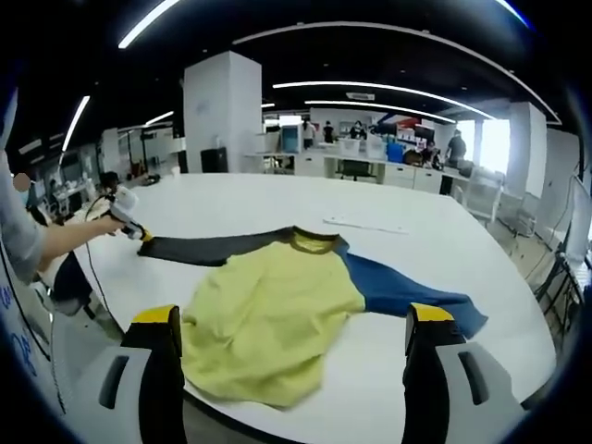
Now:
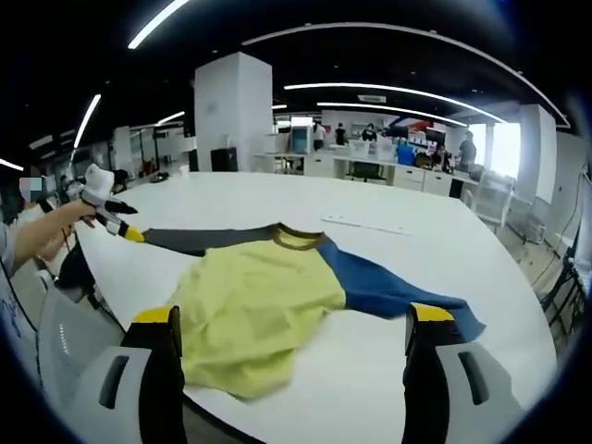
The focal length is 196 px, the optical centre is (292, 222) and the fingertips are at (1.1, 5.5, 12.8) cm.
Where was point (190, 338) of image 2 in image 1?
[213, 350]
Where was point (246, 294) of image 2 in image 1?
[268, 302]
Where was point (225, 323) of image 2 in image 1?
[250, 333]
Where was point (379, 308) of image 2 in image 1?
[396, 309]
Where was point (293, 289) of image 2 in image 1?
[315, 295]
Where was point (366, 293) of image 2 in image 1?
[381, 295]
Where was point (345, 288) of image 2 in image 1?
[361, 290]
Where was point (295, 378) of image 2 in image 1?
[324, 384]
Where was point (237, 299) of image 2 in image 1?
[259, 307]
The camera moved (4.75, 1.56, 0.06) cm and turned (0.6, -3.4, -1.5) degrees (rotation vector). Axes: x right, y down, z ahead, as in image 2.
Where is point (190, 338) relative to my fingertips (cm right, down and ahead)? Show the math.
Match in image 1: (213, 350)
Lens distortion: too large to triangulate
Depth: about 22.4 cm
Right of the camera: about -15.1 cm
Down from the camera: about 17.1 cm
From the fingertips = (right, down, depth) - fingertips = (-15.1, 17.1, 22.4) - (1.1, 5.5, 12.8) = (-16.2, 11.6, 9.6) cm
If I closed now, would that point be between the fingertips? no
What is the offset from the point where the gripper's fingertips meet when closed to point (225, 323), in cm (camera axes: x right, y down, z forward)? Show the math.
Match in image 1: (250, 333)
Lens distortion: too large to triangulate
Depth: about 25.1 cm
Right of the camera: about -9.9 cm
Down from the camera: about 15.0 cm
From the fingertips = (right, down, depth) - fingertips = (-9.9, 15.0, 25.1) - (1.1, 5.5, 12.8) = (-11.0, 9.5, 12.3) cm
If I closed now, would that point be between the fingertips? no
